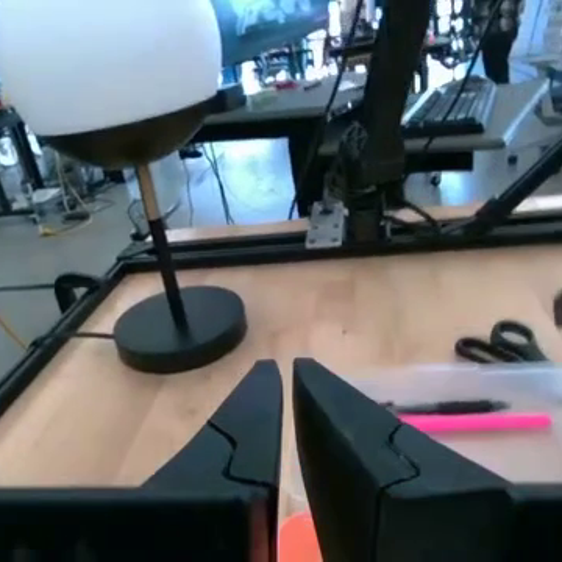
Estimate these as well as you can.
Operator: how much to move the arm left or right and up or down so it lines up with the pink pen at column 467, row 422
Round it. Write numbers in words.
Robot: seventeen centimetres right / seventeen centimetres down
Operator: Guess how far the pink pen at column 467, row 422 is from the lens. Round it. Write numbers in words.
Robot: thirty-nine centimetres
